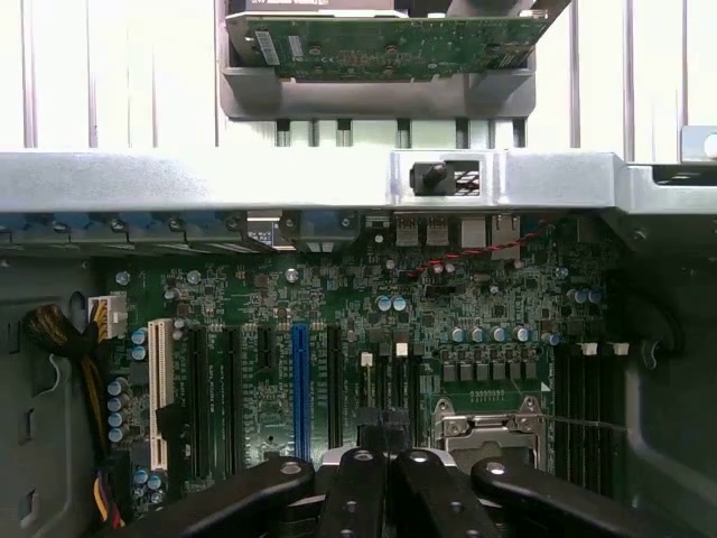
> Pixel (x=90, y=221) is how far from the camera? No need to be exact.
15 centimetres
> Estimate depth: pixel (x=399, y=66). No need to be exact.
25 centimetres
> Does pixel (x=308, y=204) fall at a range of less than 5 centimetres from the camera?
no
> closer one? pixel (x=287, y=218) / pixel (x=446, y=324)
pixel (x=287, y=218)
> Not the pixel distance, the real one: how far is pixel (x=446, y=324) from pixel (x=287, y=218)? No need to be exact.
15 centimetres
> Need depth of pixel (x=617, y=306) from the camera. No need to be exact.
28 centimetres
> Estimate how far from the lens pixel (x=672, y=428) is. No need to be exact.
25 centimetres
